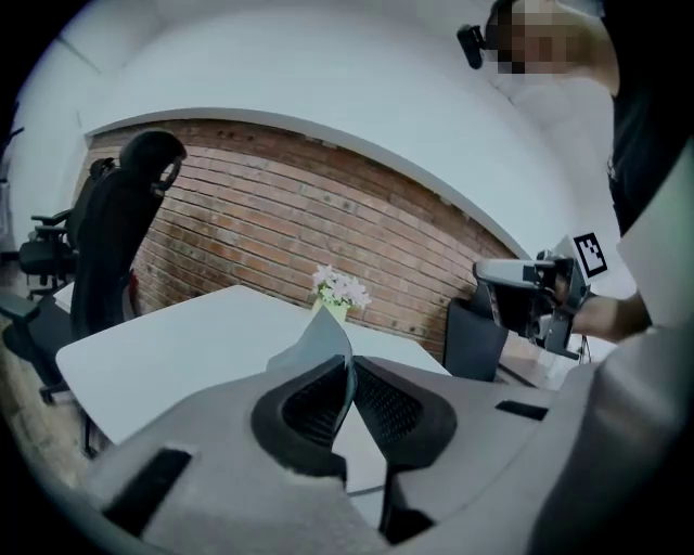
Which object lies further away from the lens, the surface at (450, 330) or the surface at (228, 204)?
[1] the surface at (450, 330)
[2] the surface at (228, 204)
1
Given the surface at (462, 341) and the surface at (409, 391), return the one farther from the camera.
[1] the surface at (409, 391)
[2] the surface at (462, 341)
2
distance from camera to the surface at (395, 257)?
[1] 139.5cm
[2] 538.5cm
[3] 274.1cm
[4] 71.0cm
4
How much distance separates the camera from the surface at (485, 205)?
[1] 60.3cm
[2] 40.5cm
[3] 27.2cm
1
What's the z-distance of the surface at (239, 242) from the camera?
[1] 184.1cm
[2] 105.6cm
[3] 60.6cm
[4] 320.8cm
3
